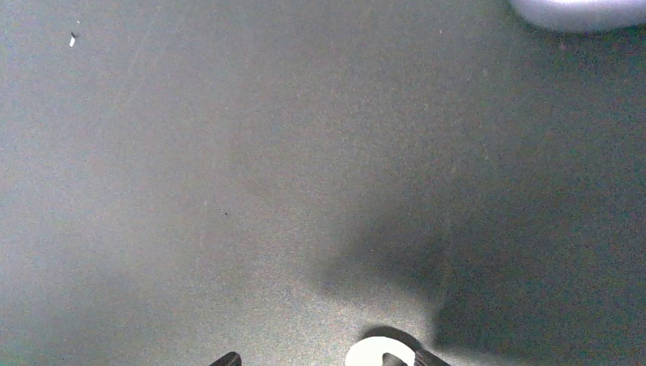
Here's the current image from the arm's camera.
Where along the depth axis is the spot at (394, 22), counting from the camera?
126mm.
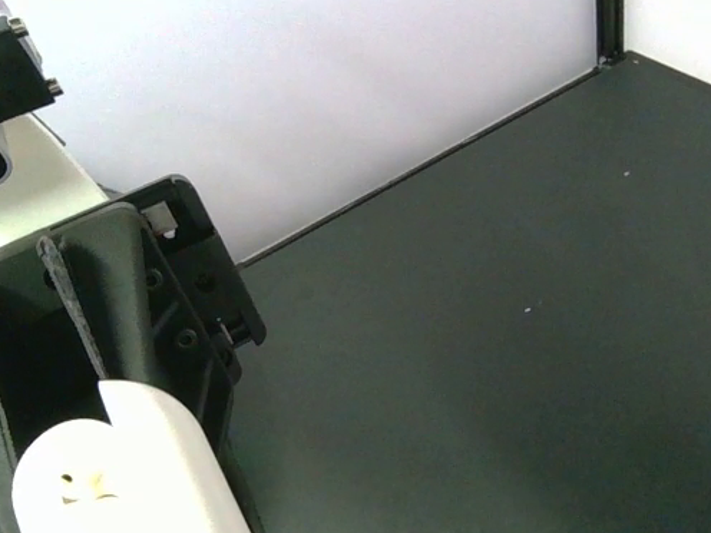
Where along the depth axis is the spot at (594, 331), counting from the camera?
554mm.
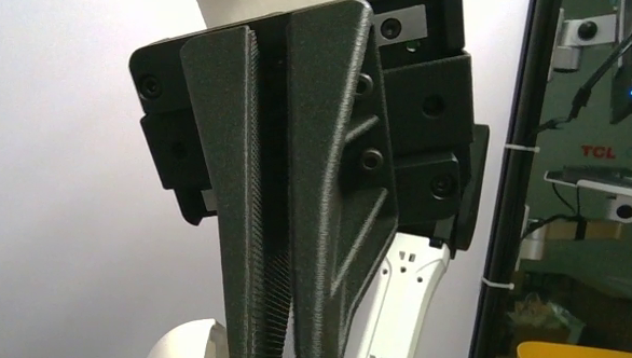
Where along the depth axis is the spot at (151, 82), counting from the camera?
140mm.
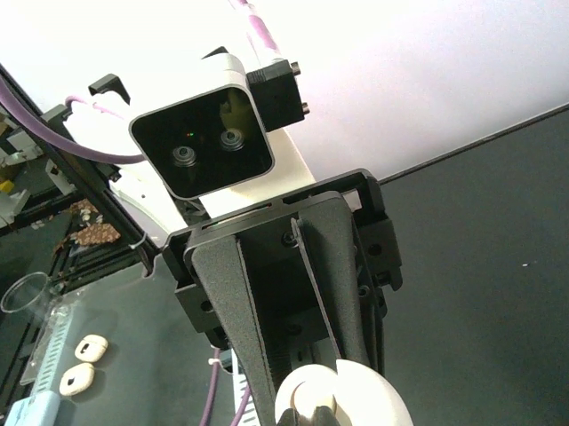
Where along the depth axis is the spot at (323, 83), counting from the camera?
677mm.
